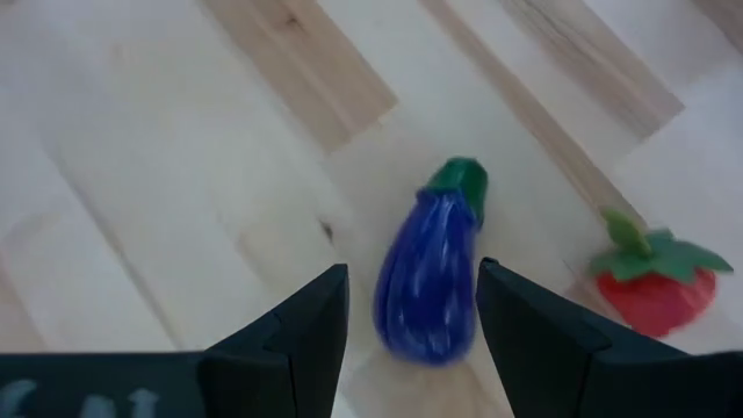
Query: If someone pokes the right side of the strawberry at (650, 290) from the camera's perspective, does it slide farther or closer with respect to the eggplant?
[1] farther [2] closer
Result: 2
Query: Suppose someone at the camera is told the strawberry at (650, 290) is leftward of the eggplant. Were they told the truth?
[1] no [2] yes
Result: 1
